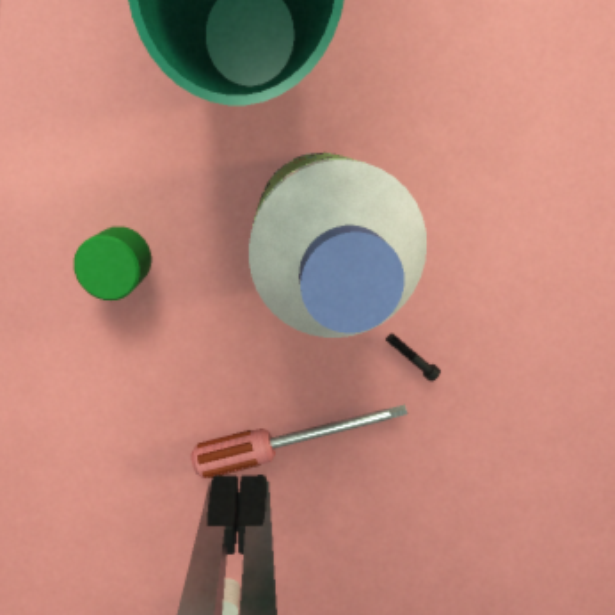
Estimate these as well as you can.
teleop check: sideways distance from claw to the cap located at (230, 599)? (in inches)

left 0.7 inches

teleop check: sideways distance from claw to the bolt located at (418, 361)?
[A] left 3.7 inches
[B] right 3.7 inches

B

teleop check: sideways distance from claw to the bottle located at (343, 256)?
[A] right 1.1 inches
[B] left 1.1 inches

A

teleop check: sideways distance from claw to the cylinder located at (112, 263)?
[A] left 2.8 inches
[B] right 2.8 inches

A

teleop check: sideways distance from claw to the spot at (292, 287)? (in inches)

right 0.6 inches

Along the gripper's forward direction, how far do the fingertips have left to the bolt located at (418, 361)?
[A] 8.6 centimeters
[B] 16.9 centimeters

B

